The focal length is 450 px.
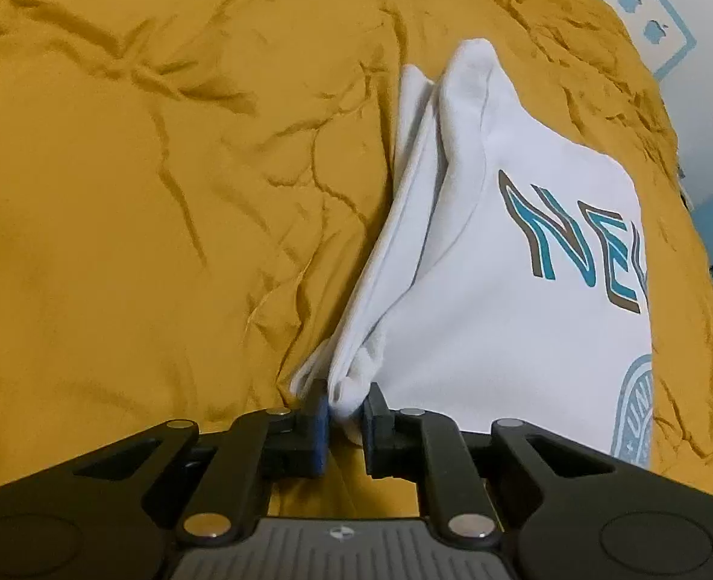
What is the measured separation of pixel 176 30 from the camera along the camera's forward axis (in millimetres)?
178

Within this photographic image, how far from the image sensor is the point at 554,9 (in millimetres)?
984

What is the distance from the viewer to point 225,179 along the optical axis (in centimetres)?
15.7

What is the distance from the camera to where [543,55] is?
72.2 centimetres

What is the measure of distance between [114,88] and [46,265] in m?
0.082

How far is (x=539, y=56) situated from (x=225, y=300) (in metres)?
0.746

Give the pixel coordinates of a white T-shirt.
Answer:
(507,271)

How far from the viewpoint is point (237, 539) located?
58 mm

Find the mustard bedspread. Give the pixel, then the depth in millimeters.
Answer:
(97, 187), 122 millimeters

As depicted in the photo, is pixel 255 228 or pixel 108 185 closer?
pixel 108 185

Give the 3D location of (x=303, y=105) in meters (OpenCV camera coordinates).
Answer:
(-0.026, -0.091, 0.209)

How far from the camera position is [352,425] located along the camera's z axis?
5.35 inches

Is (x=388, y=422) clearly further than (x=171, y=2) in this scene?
No

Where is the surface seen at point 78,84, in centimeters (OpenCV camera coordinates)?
(-10.3, -7.7, 13.1)

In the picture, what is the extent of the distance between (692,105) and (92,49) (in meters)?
2.272

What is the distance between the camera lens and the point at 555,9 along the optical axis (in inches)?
38.95

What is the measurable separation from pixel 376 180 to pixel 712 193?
97.87 inches

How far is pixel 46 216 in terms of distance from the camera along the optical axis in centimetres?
10.7

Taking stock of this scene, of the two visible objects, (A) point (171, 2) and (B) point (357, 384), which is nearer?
(B) point (357, 384)
